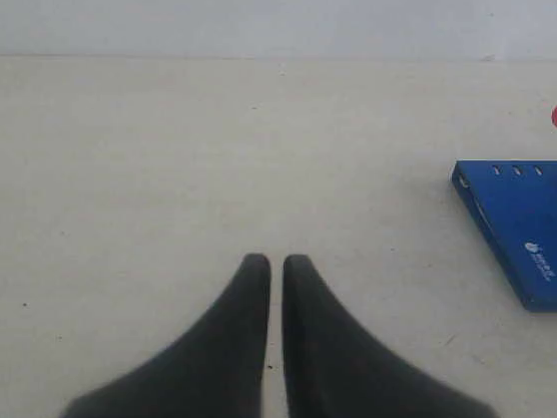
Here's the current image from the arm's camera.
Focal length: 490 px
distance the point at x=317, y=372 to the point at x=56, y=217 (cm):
37.9
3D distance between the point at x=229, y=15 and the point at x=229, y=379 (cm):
62.5
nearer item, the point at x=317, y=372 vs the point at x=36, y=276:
point at x=317, y=372
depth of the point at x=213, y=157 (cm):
47.6
